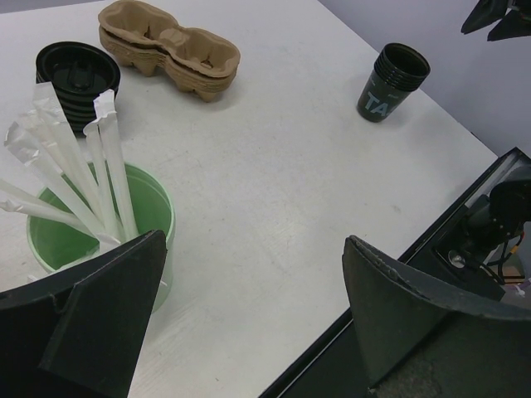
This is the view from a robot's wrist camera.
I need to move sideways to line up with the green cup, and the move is 0.169 m to the left.
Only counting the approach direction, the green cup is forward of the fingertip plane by 0.061 m.
